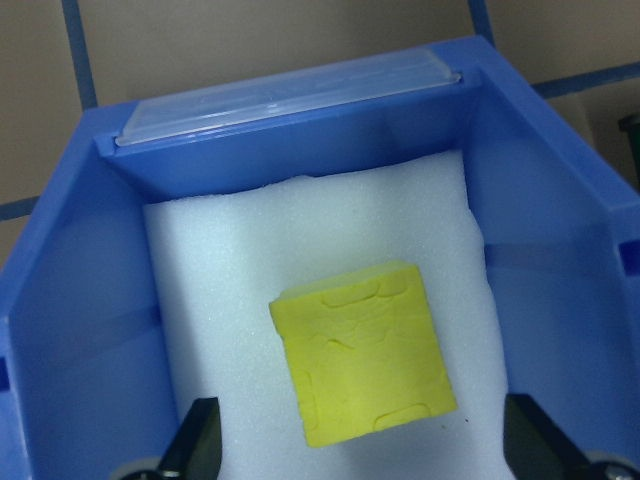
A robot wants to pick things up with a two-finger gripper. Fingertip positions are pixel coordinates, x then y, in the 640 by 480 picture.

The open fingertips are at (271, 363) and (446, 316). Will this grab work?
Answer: Yes

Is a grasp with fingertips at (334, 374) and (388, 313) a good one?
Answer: No

